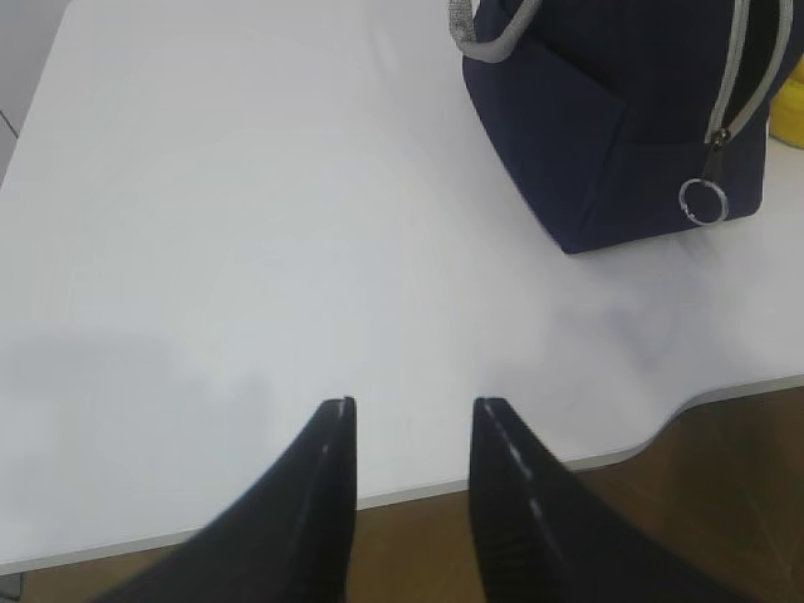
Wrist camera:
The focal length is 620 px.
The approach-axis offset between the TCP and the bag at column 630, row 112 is 24.0 cm.
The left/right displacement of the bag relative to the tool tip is 11.7 cm to the right.
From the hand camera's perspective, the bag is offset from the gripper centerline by 3.8 cm up.
